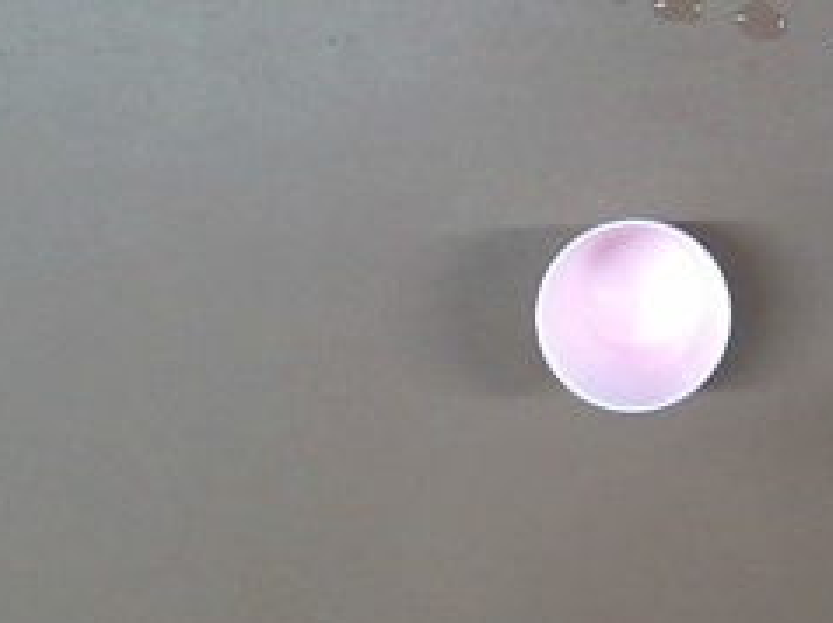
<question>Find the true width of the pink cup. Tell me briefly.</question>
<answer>8.3 centimeters wide.</answer>
